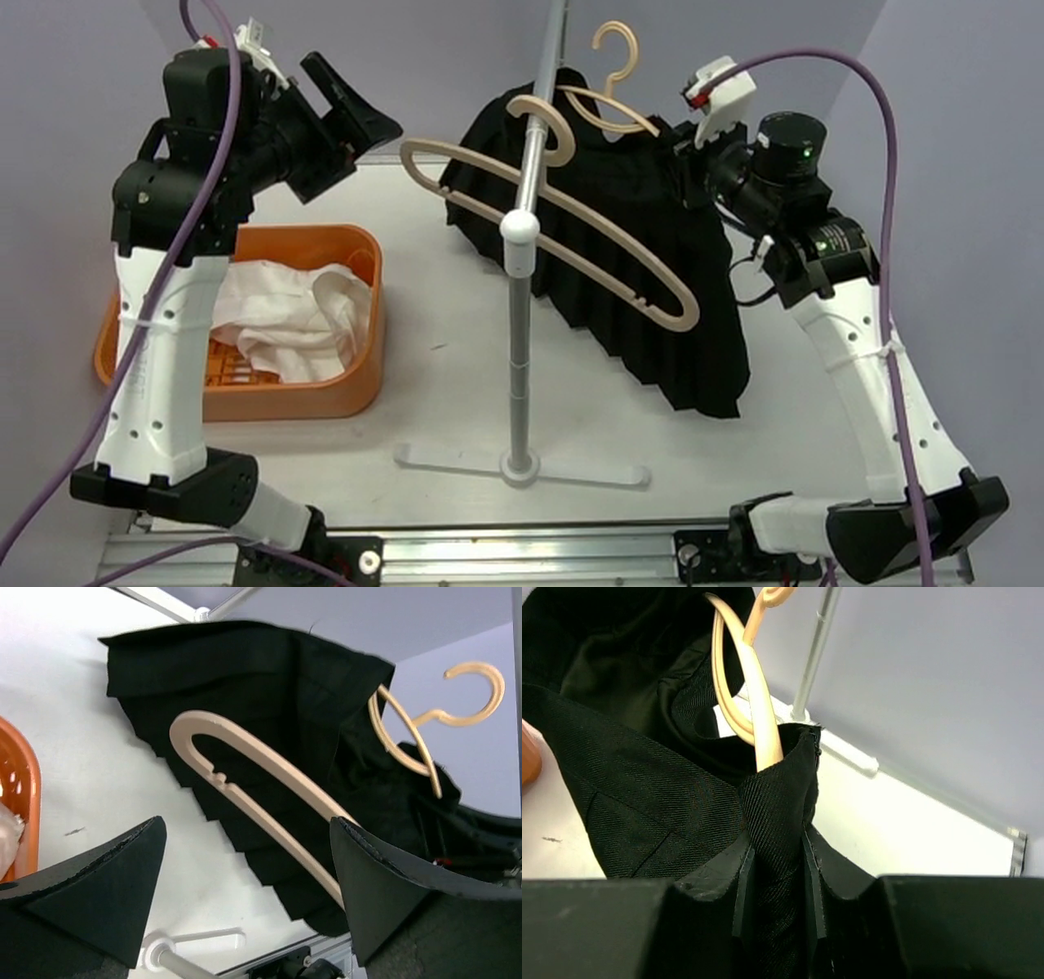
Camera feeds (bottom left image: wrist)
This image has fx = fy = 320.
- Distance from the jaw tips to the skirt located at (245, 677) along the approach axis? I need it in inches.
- 8.1 inches
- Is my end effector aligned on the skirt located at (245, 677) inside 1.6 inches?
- No
